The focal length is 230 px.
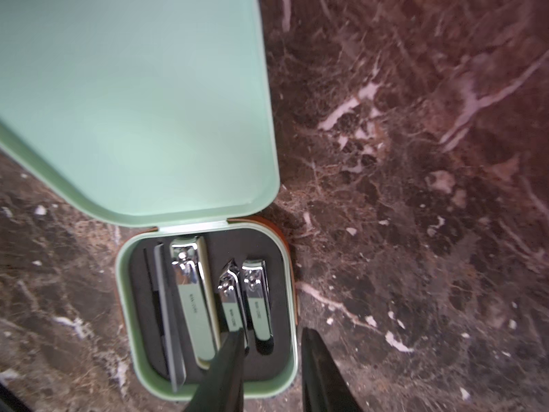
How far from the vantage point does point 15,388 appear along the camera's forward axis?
6.91 inches

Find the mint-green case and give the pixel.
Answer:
[123, 285]

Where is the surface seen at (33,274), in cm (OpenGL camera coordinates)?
(-17.5, -4.7, -16.2)

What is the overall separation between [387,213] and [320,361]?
0.330 feet

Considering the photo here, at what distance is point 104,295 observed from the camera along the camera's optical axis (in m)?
0.16

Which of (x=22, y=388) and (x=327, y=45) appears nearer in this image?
(x=327, y=45)

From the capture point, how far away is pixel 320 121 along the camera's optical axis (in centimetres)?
14.1

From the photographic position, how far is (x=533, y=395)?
15.6 cm

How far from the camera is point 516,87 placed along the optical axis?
5.28 inches

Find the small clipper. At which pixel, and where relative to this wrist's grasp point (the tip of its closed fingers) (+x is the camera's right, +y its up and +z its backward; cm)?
(256, 299), offset (-0.9, -0.1, -4.6)

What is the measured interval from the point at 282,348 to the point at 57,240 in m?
0.17

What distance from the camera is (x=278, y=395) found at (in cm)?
16.5

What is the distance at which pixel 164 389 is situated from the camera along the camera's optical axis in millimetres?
150

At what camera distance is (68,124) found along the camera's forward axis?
0.07 metres

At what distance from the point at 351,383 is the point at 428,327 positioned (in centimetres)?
6.3

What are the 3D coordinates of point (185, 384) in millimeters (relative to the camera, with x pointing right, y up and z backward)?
(-60, -112, -152)

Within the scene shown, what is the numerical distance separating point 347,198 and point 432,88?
0.07 metres
